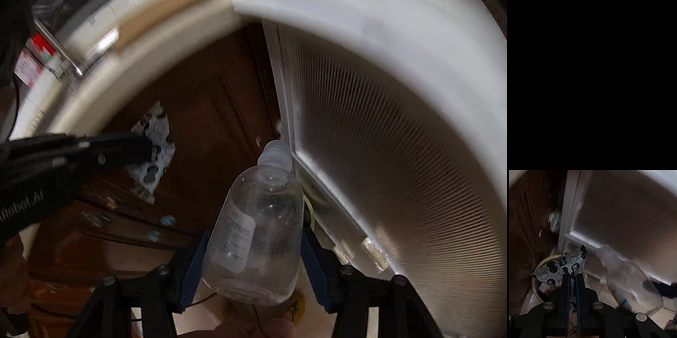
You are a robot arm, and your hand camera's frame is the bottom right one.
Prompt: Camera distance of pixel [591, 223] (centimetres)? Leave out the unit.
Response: 36.1

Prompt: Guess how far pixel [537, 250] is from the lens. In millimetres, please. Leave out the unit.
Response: 471

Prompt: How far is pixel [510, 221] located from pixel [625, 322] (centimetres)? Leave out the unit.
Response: 21.8

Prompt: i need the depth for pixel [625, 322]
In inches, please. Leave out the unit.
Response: 2.8

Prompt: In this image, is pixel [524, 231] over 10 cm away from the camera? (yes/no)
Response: Yes.

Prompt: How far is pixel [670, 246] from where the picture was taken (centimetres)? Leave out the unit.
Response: 31.3

